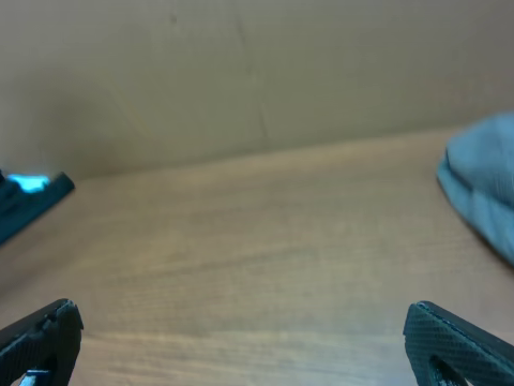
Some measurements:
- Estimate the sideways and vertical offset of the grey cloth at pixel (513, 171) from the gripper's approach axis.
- It's 26.8 centimeters to the right and 5.2 centimeters down in the gripper's frame.
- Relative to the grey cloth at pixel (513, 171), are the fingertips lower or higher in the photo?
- In the photo, the fingertips appear lower than the grey cloth at pixel (513, 171).
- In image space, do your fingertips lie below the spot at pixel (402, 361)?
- No.
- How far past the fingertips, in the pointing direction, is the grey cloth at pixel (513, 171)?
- Looks like 24.9 centimeters.
